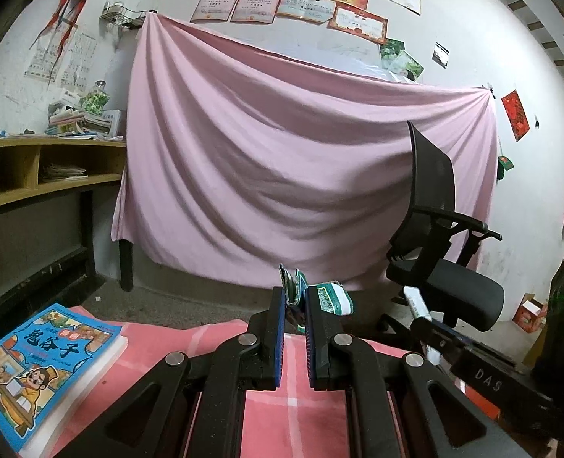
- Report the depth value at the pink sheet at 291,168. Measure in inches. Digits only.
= 33.4
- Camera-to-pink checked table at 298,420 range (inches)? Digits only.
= 6.2
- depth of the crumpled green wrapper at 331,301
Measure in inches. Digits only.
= 5.5
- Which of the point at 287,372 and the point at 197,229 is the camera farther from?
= point at 197,229
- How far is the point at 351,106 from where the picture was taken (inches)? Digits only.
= 32.5
